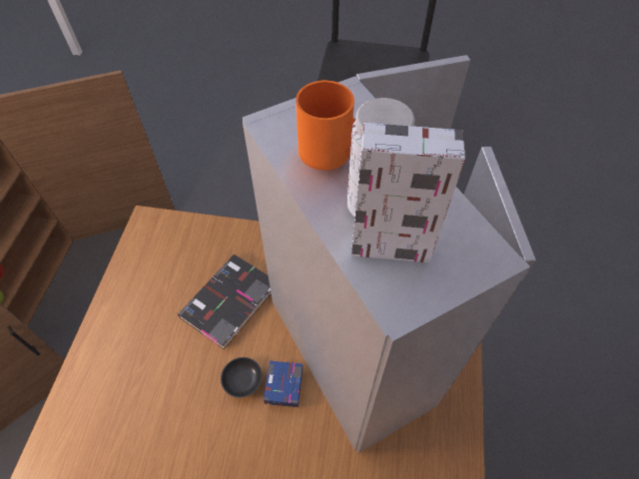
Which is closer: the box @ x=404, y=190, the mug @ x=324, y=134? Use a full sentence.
Looking at the box @ x=404, y=190 and the mug @ x=324, y=134, the camera sits closer to the box.
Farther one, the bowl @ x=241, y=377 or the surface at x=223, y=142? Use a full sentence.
Looking at the bowl @ x=241, y=377 and the surface at x=223, y=142, the one further back is the surface at x=223, y=142.
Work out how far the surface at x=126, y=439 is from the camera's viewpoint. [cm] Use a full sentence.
From where the picture was taken, the surface at x=126, y=439 is about 104.7 centimetres away.
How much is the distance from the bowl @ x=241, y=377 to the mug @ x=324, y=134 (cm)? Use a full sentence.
The mug @ x=324, y=134 lies at a distance from the bowl @ x=241, y=377 of about 67.6 centimetres.
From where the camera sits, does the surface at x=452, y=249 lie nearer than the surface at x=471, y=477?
yes
